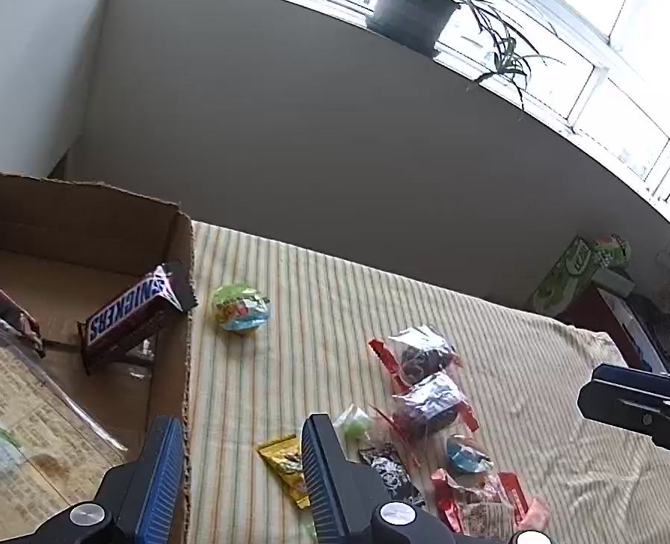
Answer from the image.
When you look at this photo, can you tell me which of the two, the spot at <45, 367> or the spot at <170, 152>, is positioned farther away from the camera that took it?

The spot at <170, 152>

Check whether the distance from the camera to the cardboard box near <172, 379> exceeds 390 mm. Not visible? Then just say 'can't see it'.

No

The potted plant near <416, 4> — depth? Not visible? Then just say 'can't see it'.

Roughly 683 mm

